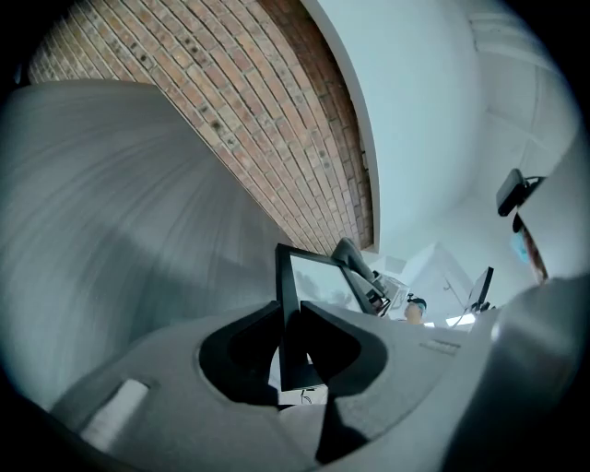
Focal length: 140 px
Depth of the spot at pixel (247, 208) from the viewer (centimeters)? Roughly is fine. 62 cm from the camera.
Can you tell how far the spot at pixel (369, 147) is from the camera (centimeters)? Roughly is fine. Close to 60 cm.
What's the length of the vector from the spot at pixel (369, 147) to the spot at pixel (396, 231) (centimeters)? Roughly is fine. Just about 91 cm.
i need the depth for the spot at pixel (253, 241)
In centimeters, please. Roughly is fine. 53 cm or so.
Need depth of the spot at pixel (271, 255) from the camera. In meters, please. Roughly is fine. Looks like 0.62 m.
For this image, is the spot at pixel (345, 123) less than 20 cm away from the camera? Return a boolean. False
